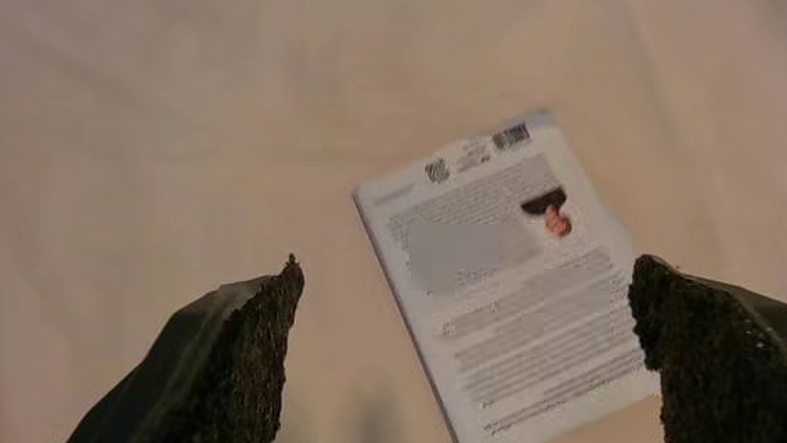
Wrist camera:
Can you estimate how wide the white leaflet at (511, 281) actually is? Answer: 14.8 cm.
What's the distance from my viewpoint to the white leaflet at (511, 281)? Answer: 33.8 cm.
